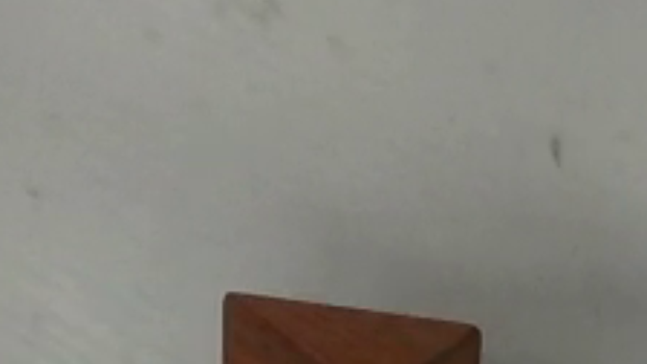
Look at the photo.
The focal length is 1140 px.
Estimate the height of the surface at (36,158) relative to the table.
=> approximately 0.0 cm
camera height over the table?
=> approximately 19.0 cm
